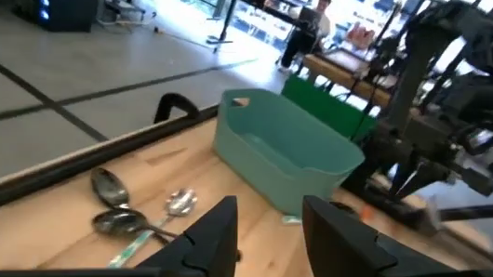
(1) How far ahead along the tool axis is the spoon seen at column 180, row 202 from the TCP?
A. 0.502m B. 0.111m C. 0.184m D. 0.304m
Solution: D
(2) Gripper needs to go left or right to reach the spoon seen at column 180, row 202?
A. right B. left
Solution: B
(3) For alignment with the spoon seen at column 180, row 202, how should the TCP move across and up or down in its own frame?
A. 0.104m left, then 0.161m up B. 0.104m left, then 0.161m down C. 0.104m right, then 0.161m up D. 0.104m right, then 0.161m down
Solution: B
